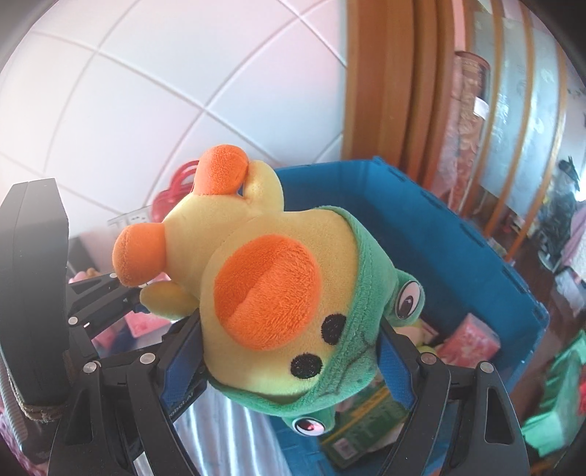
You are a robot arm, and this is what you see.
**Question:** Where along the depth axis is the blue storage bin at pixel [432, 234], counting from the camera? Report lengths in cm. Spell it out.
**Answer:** Forty-two centimetres.

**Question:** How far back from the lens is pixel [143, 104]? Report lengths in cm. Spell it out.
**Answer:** Forty-three centimetres.

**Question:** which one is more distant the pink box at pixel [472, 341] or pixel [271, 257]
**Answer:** The pink box at pixel [472, 341].

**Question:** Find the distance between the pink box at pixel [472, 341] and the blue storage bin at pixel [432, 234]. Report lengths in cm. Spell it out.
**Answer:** Twenty-four centimetres.

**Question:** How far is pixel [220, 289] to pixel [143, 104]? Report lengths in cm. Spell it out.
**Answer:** Sixty-six centimetres.

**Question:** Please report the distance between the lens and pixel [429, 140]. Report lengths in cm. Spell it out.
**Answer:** Seventy-three centimetres.

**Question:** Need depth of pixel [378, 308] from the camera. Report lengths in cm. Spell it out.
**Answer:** Ten centimetres.

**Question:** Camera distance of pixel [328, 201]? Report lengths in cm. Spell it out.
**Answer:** Fifty-eight centimetres.

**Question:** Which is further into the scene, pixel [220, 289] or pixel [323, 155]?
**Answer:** Pixel [323, 155].

